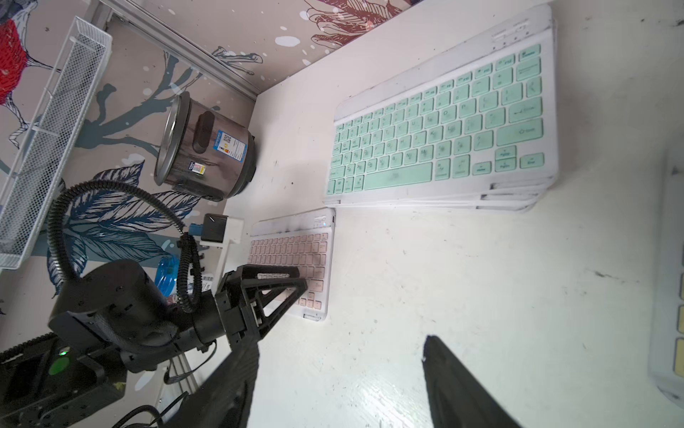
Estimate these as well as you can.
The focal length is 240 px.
1. Does the camera see pixel (271, 365) from a shorter distance than pixel (256, 218)?
(a) No
(b) Yes
(b) Yes
2. Give me the range from the camera to pixel (78, 127).
(a) 25.7cm
(b) 97.2cm
(c) 50.0cm
(c) 50.0cm
3. Pixel (174, 136) — depth?
(a) 46.4cm
(b) 22.2cm
(a) 46.4cm
